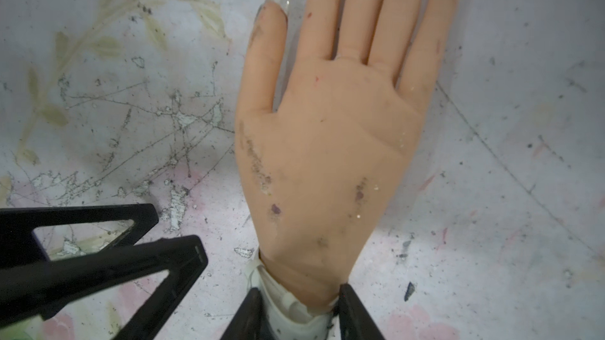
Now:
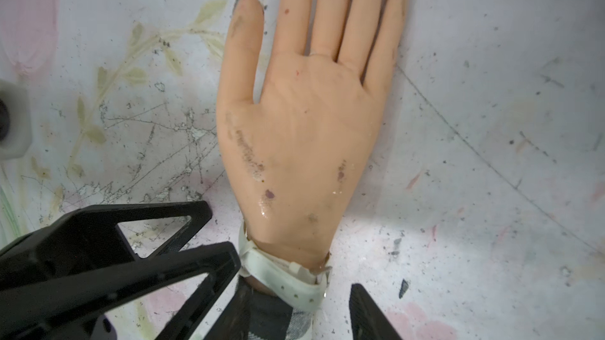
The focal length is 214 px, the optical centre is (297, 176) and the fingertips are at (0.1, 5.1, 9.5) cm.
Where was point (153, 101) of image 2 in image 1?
[130, 78]
